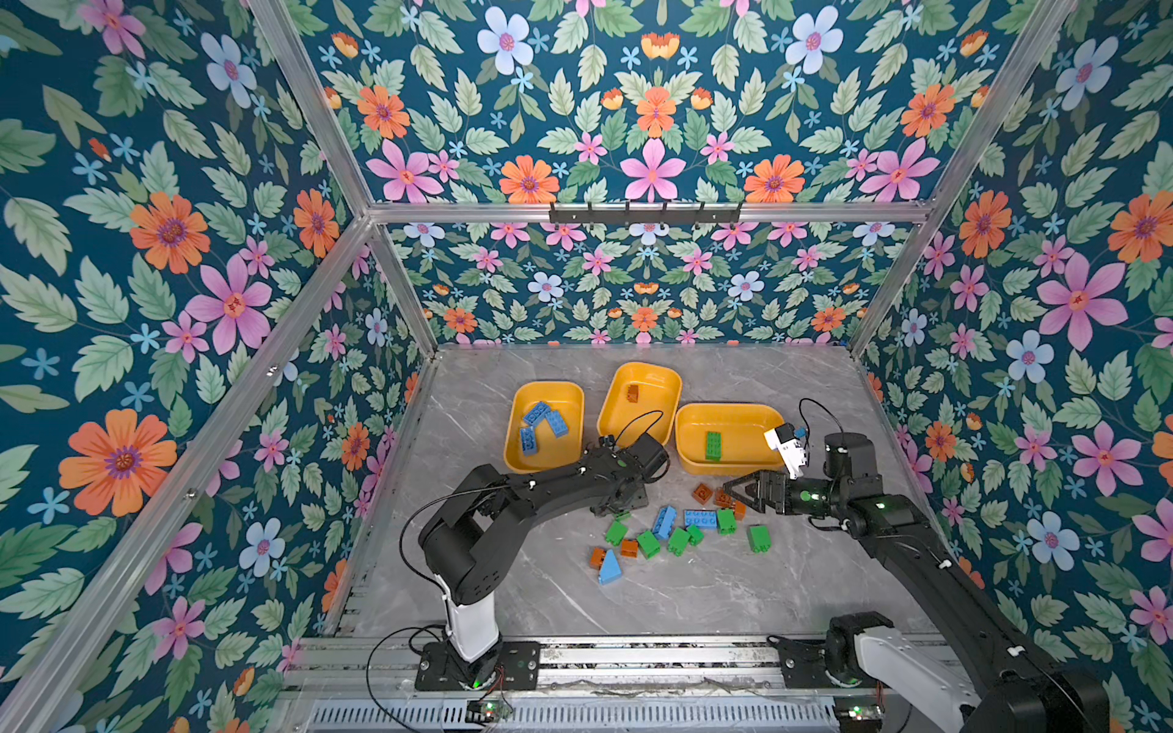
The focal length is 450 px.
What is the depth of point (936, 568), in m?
0.502
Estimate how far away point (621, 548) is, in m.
0.869
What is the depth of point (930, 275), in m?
0.978
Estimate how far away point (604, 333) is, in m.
1.230
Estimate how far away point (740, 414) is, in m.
1.055
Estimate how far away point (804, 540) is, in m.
0.890
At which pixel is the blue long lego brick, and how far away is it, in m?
(542, 408), 1.064 m
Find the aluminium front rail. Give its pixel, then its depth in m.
(603, 688), 0.735 m
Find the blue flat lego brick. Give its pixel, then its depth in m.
(705, 517), 0.898 m
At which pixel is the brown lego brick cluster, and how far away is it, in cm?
(702, 493), 94.2 cm
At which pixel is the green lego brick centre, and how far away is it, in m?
(726, 518), 0.896 m
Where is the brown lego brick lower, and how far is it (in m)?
(630, 547), 0.875 m
